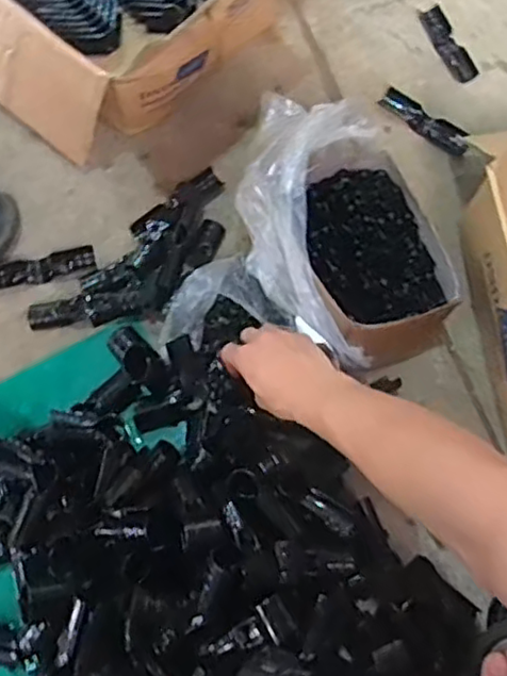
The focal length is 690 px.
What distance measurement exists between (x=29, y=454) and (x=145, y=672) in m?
0.226

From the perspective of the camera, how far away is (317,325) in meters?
0.724

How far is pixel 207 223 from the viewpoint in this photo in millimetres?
818

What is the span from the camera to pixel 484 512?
0.434 metres

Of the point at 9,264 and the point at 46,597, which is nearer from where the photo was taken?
the point at 46,597

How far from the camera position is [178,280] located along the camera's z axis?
778 mm

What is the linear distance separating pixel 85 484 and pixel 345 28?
67.6 cm

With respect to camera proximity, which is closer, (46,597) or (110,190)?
(46,597)

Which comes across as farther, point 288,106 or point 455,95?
point 455,95

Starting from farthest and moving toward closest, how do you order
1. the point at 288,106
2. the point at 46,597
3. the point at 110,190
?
the point at 110,190
the point at 288,106
the point at 46,597

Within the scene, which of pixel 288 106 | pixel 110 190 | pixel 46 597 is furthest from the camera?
pixel 110 190

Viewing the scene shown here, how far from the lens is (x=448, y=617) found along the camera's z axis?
64.7 centimetres

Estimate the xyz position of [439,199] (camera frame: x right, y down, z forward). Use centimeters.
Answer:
(23.6, -17.9, 86.4)

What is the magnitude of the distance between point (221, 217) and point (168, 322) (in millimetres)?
152

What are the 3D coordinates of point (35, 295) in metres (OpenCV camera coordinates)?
(-0.252, -0.053, 0.797)

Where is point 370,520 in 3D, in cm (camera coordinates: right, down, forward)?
(11.6, 17.7, 72.1)

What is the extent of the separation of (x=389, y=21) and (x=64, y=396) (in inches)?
25.92

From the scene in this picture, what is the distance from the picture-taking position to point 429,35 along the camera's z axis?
0.914 metres

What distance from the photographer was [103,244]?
815 millimetres

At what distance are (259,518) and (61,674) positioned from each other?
0.662 feet

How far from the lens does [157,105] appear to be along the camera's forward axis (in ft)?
2.743

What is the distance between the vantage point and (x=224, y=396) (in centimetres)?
76.2

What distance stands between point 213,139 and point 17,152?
24.8 centimetres
